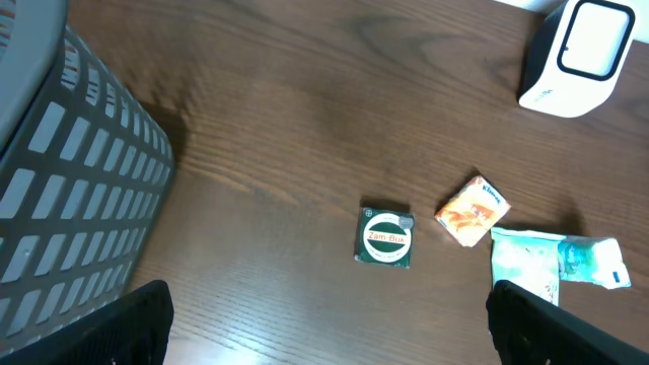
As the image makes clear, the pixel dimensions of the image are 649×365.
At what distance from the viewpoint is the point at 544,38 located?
16.50 inches

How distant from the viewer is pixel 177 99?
1.373 ft

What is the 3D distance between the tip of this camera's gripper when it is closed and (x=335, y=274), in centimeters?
31.3

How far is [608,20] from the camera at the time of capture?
377 mm

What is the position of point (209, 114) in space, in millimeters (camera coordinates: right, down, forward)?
(-149, -88, 418)

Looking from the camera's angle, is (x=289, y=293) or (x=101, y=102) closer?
(x=101, y=102)

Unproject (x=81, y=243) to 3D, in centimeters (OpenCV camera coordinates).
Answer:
(-18.2, 4.5, 24.3)

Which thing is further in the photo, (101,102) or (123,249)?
(123,249)

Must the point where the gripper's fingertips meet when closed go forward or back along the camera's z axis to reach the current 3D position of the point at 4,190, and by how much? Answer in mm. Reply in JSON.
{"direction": "forward", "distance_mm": 61}

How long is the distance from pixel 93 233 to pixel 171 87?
232 mm

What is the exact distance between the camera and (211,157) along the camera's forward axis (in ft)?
1.35

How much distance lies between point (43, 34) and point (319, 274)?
331 mm

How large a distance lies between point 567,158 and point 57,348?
53.5 cm

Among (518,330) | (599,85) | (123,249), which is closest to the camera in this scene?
(518,330)

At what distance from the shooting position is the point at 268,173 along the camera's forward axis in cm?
41.2

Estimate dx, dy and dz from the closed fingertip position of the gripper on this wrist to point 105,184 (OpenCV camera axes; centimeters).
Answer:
(-16.5, -3.3, 15.0)

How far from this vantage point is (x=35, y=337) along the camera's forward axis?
22.8 cm

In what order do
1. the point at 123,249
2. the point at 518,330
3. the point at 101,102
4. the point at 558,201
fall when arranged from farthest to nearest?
the point at 558,201, the point at 123,249, the point at 101,102, the point at 518,330

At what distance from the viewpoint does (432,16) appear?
0.46 m

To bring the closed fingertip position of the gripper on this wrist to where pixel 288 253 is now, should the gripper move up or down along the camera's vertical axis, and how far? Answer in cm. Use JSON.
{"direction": "down", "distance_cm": 5.2}

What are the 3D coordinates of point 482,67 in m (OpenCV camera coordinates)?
(0.214, -0.159, 0.450)

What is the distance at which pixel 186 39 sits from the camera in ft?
1.42

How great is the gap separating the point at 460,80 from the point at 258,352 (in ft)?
1.41

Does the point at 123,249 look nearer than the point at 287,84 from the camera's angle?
Yes

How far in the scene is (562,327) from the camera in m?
0.07

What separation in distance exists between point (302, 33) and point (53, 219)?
35.6cm

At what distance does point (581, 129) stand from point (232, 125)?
46.9 centimetres
